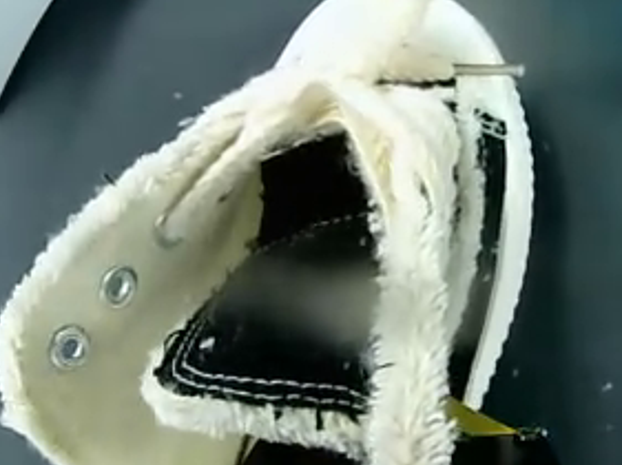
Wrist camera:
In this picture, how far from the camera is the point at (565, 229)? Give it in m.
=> The depth is 0.166 metres.
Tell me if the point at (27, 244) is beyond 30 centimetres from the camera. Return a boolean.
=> false
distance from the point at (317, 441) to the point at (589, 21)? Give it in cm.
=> I get 23.5 centimetres.
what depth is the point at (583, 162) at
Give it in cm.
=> Estimated at 17.3 centimetres.
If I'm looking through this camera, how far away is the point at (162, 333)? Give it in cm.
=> Depth: 10.3 centimetres.
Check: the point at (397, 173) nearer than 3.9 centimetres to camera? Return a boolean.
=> false
